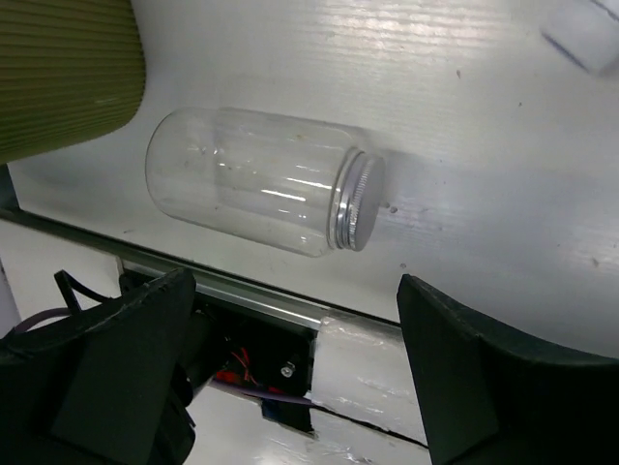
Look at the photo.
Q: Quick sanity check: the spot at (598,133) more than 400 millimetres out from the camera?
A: No.
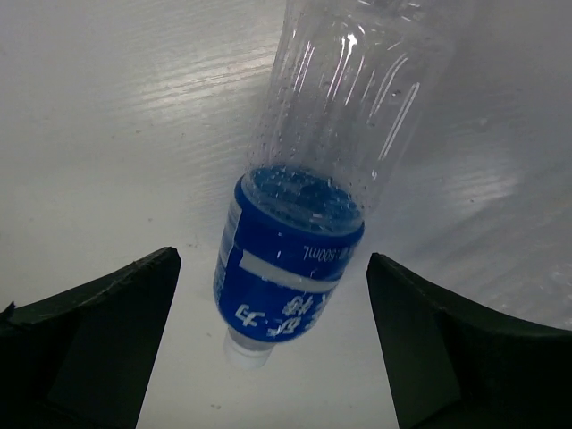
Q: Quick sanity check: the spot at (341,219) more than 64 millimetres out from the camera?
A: Yes.
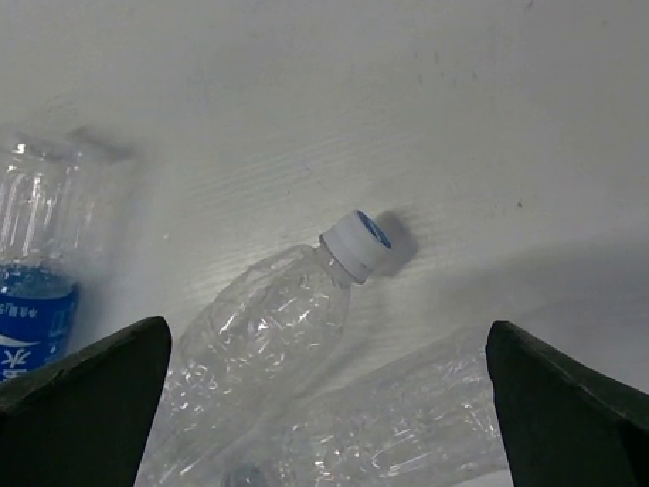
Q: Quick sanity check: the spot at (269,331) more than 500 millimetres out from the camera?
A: No.
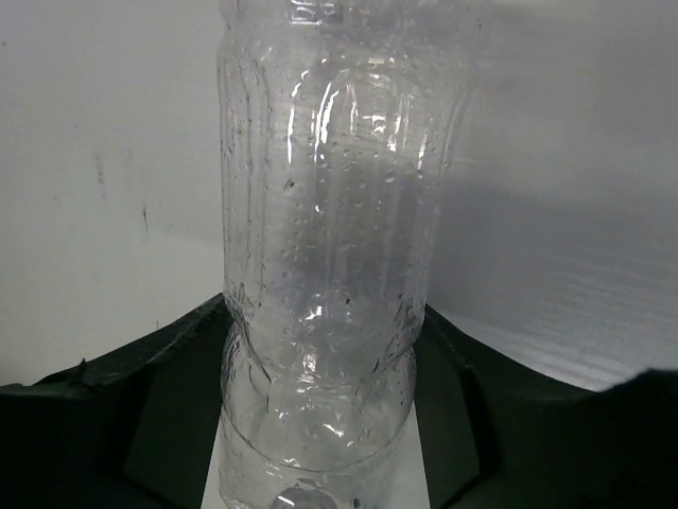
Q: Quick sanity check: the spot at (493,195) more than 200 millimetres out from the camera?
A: No.
